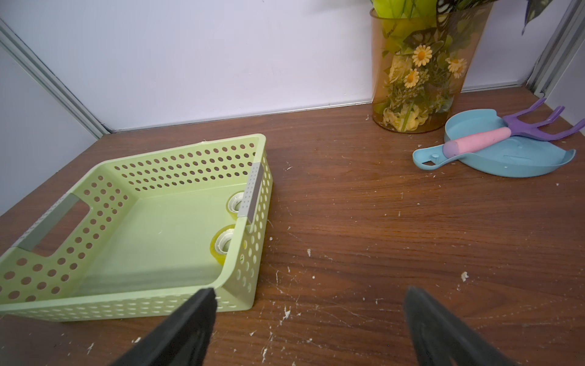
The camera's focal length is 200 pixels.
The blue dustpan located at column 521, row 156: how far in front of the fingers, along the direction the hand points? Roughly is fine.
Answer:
approx. 9 inches
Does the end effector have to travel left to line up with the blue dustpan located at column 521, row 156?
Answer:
no
